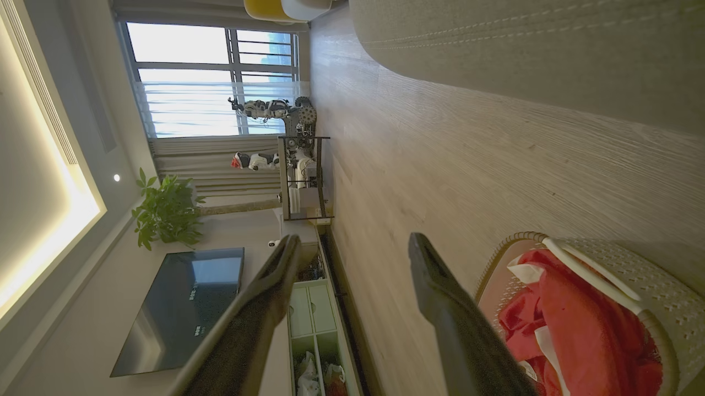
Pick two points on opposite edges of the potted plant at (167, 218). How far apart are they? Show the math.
Real size ≈ 81.1 cm
Endpoints: (166, 243), (169, 176)
Size in pixels = √((169 - 166)² + (243 - 176)²) = 67 px
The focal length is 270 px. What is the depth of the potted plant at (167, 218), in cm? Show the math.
Distance from the camera = focal length · real size / size in pixels = 270 · 81.1 / 67 = 326.8 cm
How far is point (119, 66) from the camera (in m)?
3.02
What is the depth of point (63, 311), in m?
2.28
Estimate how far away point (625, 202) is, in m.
0.38
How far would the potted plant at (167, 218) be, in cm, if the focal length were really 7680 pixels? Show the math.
Distance from the camera = focal length · real size / size in pixels = 7680 · 81.1 / 67 = 9296.2 cm
